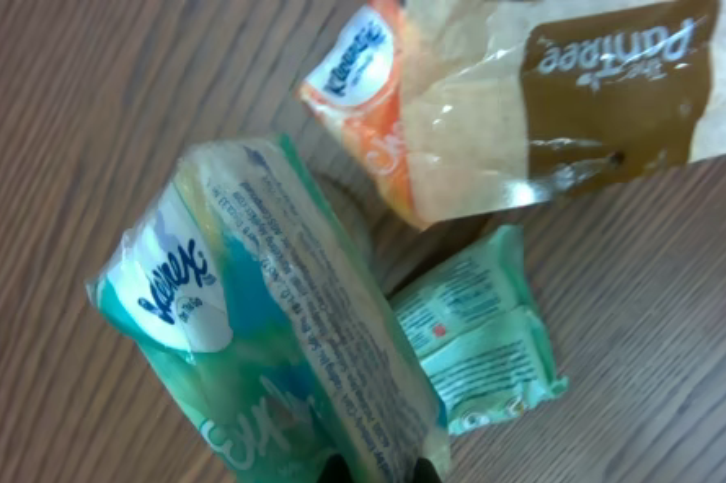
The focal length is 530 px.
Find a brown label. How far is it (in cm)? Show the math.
Pixel: (615, 72)
Edge pixels: (528, 105), (710, 88)
Apparent span = √((710 - 528)² + (105 - 88)²) = 183 px
Real span ≈ 6.9 cm
Distance from the camera = focal length × real span / apparent span = 530 × 6.9 / 183 = 20.0 cm
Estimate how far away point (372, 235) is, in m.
0.235
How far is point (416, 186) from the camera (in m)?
0.202
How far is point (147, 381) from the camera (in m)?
0.260
